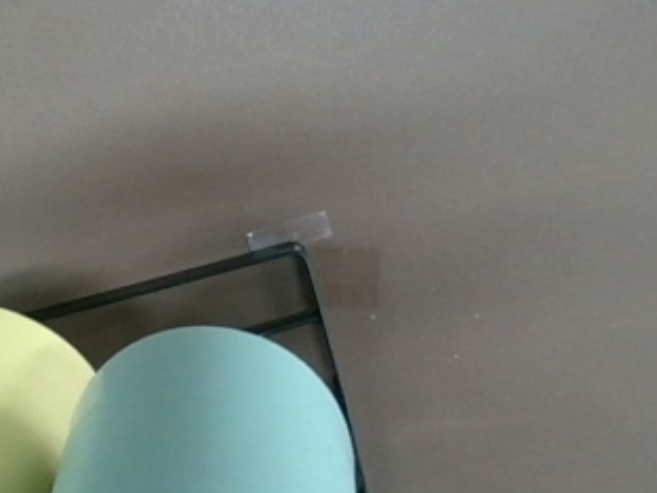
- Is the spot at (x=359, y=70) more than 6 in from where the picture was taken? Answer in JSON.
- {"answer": true}
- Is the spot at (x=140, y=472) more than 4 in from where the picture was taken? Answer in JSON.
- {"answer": true}
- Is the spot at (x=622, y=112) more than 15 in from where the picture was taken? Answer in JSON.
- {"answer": false}
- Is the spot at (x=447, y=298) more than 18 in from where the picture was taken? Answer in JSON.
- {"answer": false}
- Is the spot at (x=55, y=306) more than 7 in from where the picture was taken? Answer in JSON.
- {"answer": true}
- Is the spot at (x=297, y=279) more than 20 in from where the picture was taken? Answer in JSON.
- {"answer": false}
